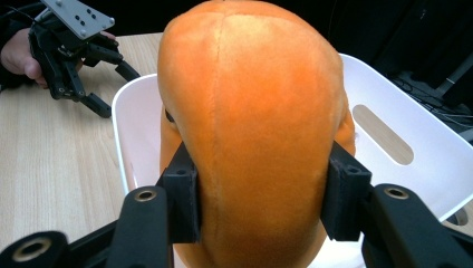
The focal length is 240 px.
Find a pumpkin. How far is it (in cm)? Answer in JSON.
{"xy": [251, 127], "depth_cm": 6.8}
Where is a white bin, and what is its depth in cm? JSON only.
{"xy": [403, 112], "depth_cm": 23.5}
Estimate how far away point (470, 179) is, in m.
0.192
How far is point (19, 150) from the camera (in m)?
0.297
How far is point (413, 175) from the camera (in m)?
0.238
